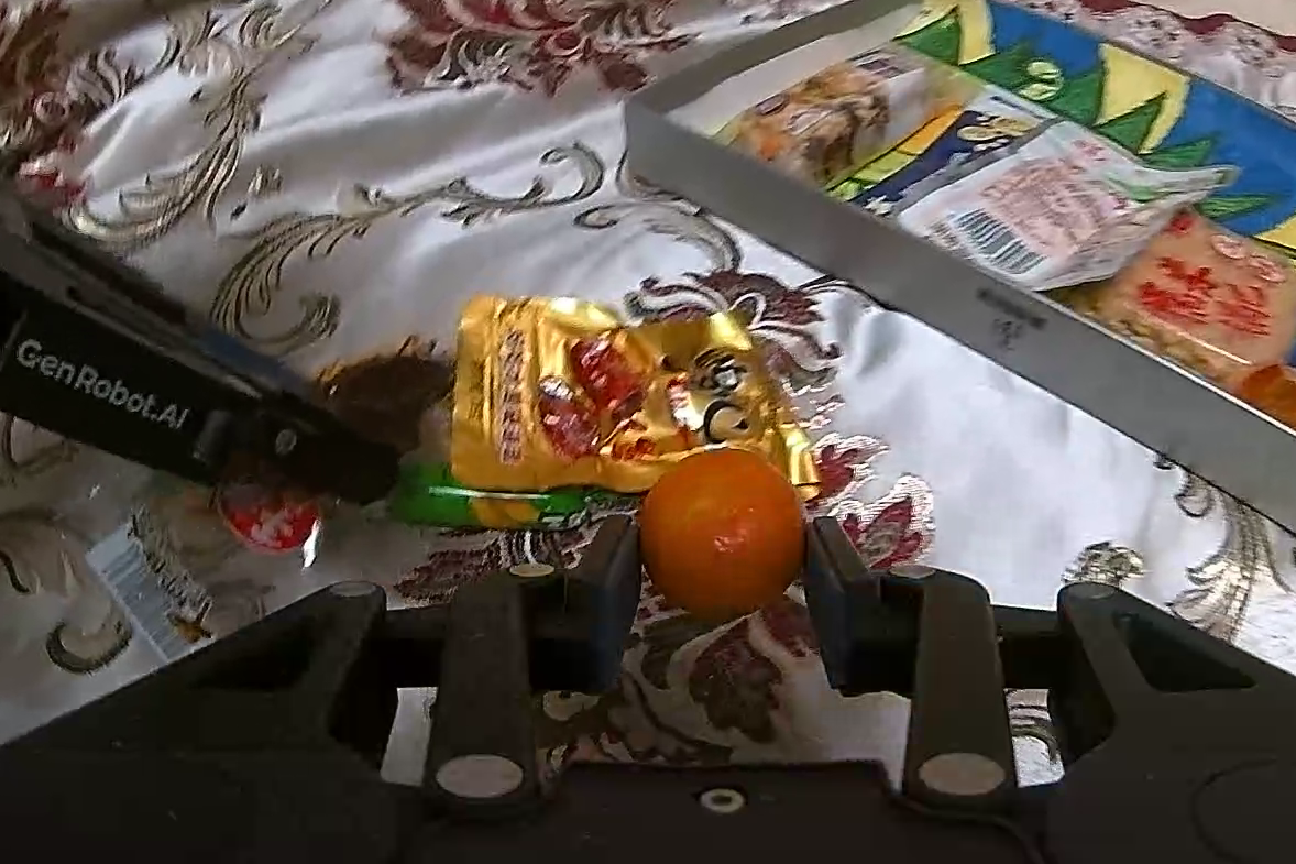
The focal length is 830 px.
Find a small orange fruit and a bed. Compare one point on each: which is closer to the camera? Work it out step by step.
Small orange fruit: pixel (723, 531), depth ≈ 13.6 cm
Bed: pixel (493, 198), depth ≈ 32.1 cm
Comparison: 13.6 < 32.1
Closer: small orange fruit
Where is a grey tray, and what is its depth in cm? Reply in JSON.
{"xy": [823, 220], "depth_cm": 29.0}
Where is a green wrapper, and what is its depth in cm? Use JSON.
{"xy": [460, 501], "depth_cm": 21.3}
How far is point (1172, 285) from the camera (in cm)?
25.6
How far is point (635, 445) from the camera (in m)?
0.22
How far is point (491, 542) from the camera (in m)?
0.22
